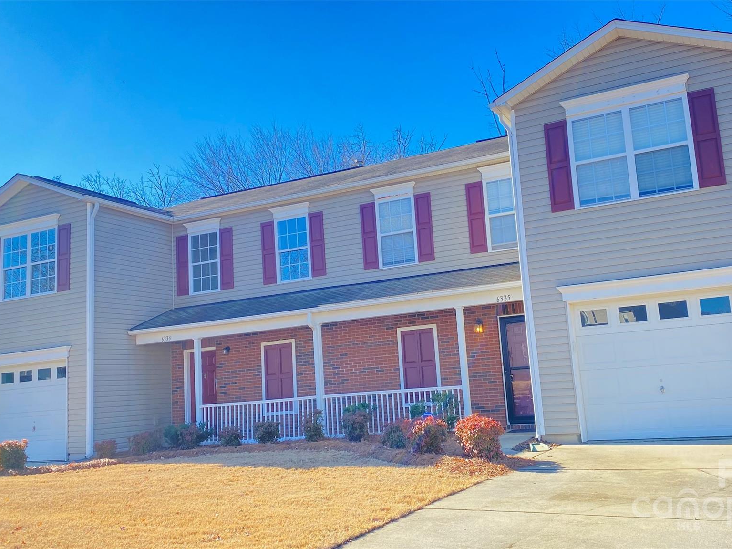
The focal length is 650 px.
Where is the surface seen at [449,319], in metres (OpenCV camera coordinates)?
(1.77, 0.94, 13.55)

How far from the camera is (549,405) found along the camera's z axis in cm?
1023

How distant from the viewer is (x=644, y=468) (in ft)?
24.5

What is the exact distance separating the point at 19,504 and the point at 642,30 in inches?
440

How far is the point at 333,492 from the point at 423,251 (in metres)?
7.30

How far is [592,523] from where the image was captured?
5461 millimetres

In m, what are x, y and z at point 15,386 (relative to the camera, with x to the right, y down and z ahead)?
(-8.34, 2.66, 16.15)

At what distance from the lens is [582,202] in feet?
34.3

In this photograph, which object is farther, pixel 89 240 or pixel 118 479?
pixel 89 240

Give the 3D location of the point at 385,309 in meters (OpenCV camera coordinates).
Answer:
(0.39, 0.69, 12.84)

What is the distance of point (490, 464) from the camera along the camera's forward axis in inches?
328

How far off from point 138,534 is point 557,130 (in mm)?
8514

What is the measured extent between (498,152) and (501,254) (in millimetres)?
2119

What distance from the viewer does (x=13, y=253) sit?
1663cm

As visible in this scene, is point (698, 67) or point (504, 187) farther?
point (504, 187)

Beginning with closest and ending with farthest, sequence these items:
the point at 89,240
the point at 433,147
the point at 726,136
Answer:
the point at 726,136 → the point at 89,240 → the point at 433,147

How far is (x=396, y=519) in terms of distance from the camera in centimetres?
622

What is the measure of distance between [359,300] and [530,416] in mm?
4077

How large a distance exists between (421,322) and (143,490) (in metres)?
6.73

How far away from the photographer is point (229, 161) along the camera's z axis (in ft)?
107

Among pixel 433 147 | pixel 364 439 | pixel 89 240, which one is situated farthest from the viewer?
pixel 433 147

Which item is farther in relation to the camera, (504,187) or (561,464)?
(504,187)

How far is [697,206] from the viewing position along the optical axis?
9605mm
